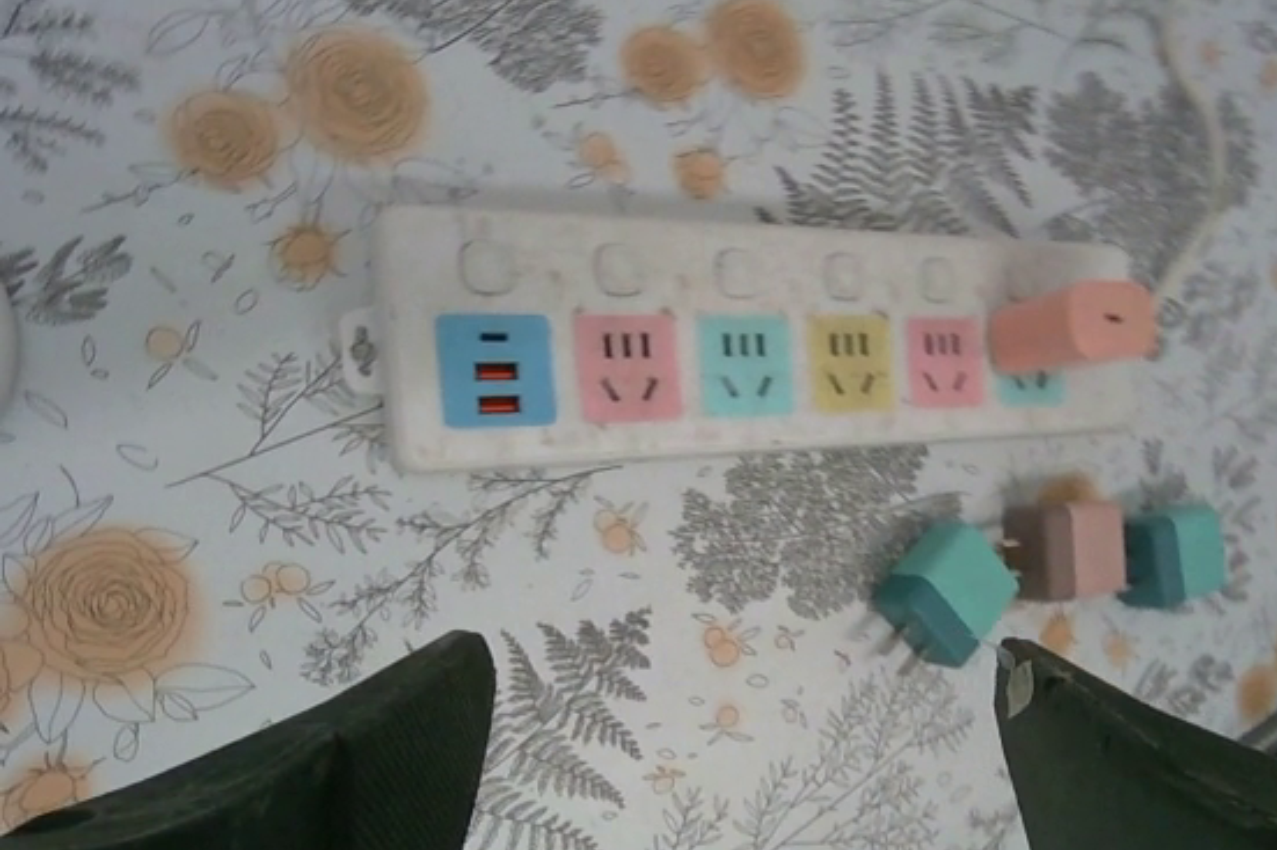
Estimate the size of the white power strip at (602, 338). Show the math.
Physical span ≈ 23.0 cm
Opposite edges: (341, 338), (983, 338)
Span in pixels = 983 - 341 = 642 px
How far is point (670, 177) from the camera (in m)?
0.329
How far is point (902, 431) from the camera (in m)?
0.337
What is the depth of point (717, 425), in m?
0.305
